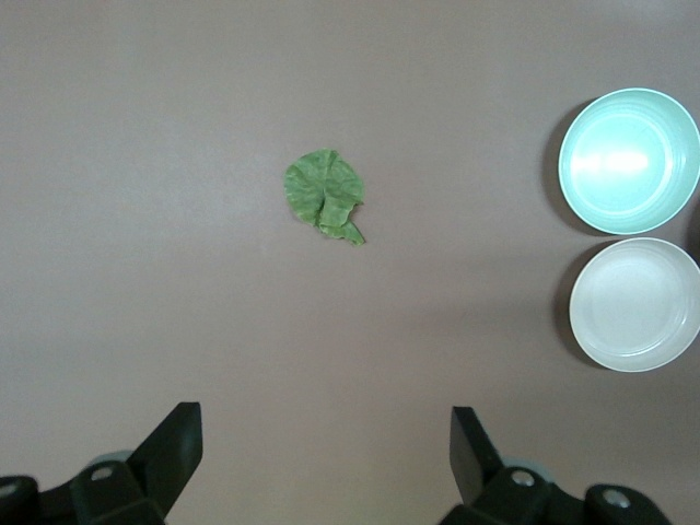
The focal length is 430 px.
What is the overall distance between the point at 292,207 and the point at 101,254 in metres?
0.295

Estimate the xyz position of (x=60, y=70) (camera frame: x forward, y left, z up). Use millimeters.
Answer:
(591, 412, 277)

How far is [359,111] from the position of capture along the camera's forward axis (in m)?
0.599

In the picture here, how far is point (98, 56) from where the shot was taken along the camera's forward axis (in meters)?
0.589

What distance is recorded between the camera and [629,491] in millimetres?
96

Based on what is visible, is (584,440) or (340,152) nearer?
(340,152)

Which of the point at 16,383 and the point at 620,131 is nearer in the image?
the point at 620,131

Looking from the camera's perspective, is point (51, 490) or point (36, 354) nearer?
point (51, 490)

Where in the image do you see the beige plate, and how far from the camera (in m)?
(634, 304), 0.625 m

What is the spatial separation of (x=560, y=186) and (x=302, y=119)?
38.5cm

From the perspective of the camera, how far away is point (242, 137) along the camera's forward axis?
603 millimetres

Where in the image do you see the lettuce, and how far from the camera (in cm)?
(324,196), 60.7 cm

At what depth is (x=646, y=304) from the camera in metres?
0.625

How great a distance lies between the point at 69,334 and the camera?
640 mm

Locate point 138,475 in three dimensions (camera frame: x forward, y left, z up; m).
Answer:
(0.113, 0.058, -0.056)

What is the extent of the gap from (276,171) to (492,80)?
332 millimetres

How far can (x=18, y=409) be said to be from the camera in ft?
2.147

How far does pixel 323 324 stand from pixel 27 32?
580 millimetres

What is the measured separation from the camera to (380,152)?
607 millimetres
